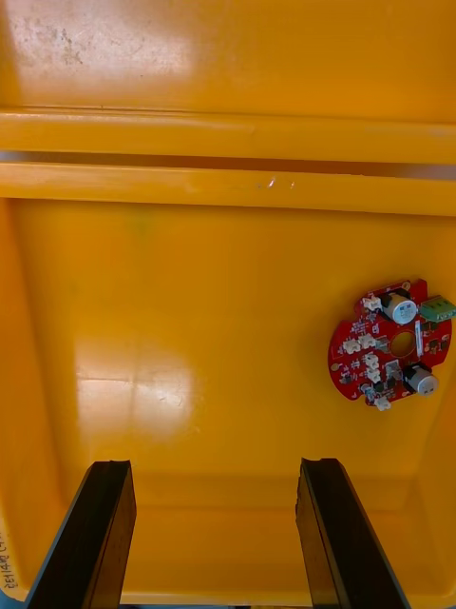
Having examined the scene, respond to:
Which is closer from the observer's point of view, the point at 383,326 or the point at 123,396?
the point at 383,326

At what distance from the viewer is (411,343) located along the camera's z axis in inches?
10.13

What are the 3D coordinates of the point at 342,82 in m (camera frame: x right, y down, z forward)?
(0.067, -0.115, 0.200)

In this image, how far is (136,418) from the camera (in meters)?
0.286

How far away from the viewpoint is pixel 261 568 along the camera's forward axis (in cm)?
28.7

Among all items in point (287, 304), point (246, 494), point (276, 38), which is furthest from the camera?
point (246, 494)

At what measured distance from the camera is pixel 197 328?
0.841ft

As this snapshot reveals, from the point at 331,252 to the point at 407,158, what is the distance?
0.286 ft

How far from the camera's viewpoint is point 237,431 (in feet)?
0.956

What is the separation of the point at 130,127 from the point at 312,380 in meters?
0.207

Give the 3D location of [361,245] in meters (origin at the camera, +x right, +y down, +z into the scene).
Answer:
(0.089, -0.032, 0.234)

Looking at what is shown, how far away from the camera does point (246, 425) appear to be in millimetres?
289

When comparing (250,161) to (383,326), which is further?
(383,326)

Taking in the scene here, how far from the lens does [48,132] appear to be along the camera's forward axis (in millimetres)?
150

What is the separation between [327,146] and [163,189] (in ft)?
0.230

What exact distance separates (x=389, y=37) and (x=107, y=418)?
0.302 metres

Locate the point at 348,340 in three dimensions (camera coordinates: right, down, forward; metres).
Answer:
(0.084, 0.029, 0.244)

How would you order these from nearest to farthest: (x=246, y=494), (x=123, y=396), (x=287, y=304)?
(x=287, y=304)
(x=123, y=396)
(x=246, y=494)

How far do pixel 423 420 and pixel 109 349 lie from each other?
0.245m

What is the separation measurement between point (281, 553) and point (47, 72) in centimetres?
37.0

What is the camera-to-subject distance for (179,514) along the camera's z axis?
0.321 metres

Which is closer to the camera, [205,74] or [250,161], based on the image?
[250,161]

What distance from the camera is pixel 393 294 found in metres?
0.233
